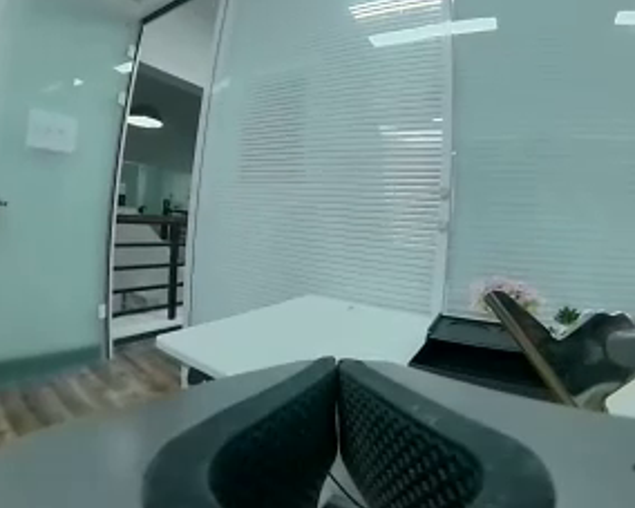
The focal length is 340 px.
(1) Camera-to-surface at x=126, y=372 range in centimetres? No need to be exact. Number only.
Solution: 195
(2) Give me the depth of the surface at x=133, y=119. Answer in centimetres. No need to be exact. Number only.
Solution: 207
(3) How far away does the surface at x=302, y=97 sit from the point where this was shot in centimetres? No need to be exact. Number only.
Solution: 118
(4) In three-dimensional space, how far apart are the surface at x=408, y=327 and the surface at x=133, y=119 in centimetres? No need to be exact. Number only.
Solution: 224
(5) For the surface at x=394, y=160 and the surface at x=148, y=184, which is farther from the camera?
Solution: surface at x=148, y=184
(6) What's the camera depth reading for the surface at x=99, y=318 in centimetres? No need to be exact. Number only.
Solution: 201
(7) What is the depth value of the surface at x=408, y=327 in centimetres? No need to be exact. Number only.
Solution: 86
